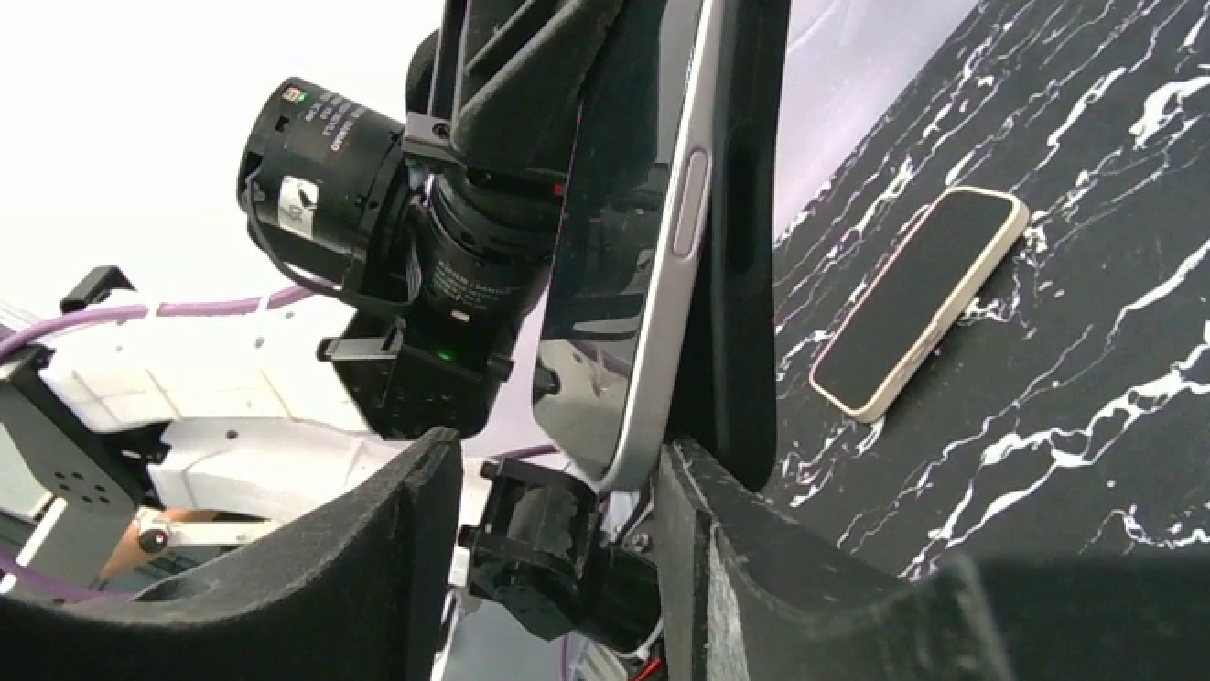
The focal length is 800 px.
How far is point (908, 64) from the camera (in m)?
0.64
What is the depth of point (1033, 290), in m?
0.40
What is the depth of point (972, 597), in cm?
3.4
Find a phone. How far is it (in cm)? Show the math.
Pixel: (967, 231)
Endpoints: (836, 403), (997, 192)
Size in pixels = sqrt((997 - 836)**2 + (403 - 192)**2) = 265 px
True size ~ 15.2 cm
Distance from the camera = focal length * true size / size in pixels = 800 * 15.2 / 265 = 45.9 cm
